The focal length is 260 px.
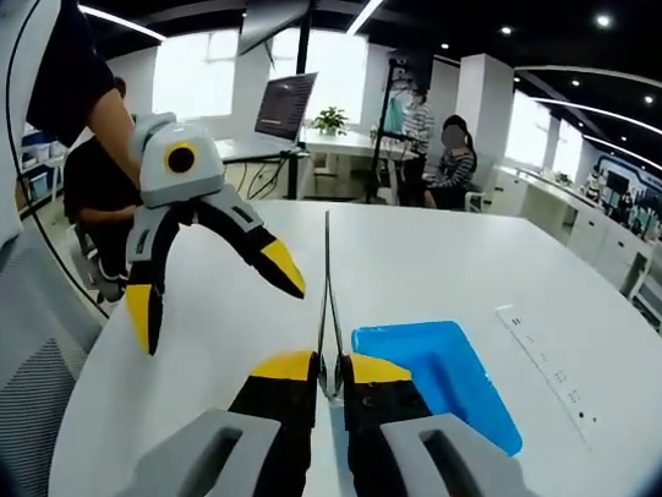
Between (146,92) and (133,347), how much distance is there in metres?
5.122

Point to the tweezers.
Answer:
[328,294]

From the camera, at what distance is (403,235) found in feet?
1.831

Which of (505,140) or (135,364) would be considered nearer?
(135,364)

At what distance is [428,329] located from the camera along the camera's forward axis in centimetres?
25.2

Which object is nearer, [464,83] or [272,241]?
[272,241]

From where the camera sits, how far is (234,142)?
80.6cm

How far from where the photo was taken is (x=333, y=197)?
291.9 centimetres

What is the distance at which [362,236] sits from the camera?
53.2cm

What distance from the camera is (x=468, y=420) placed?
18.8cm

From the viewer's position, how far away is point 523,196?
7.247ft

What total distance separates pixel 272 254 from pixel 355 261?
0.268 metres

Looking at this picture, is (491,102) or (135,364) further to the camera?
(491,102)

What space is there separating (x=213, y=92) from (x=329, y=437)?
470.7cm

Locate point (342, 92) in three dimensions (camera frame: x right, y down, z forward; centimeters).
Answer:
(17.5, -251.7, 363.5)

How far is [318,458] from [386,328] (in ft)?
0.461

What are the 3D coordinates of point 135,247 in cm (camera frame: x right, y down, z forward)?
(-15.3, 0.2, 16.0)

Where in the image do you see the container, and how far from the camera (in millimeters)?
(441, 386), 232 millimeters

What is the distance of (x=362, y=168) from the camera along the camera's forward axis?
8.630 ft
